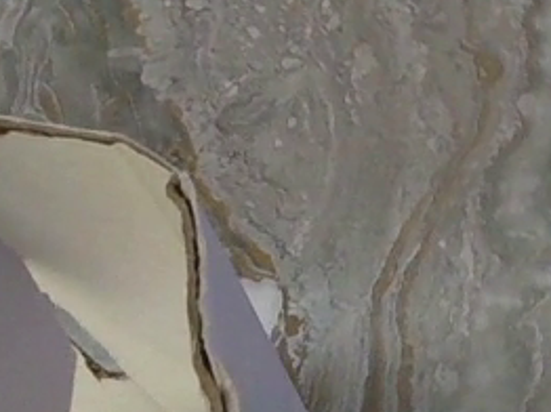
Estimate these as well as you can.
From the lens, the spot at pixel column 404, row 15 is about 9 in away.
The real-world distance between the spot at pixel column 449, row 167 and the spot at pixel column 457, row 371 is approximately 2 in.
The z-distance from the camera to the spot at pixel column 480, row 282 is 8 in.
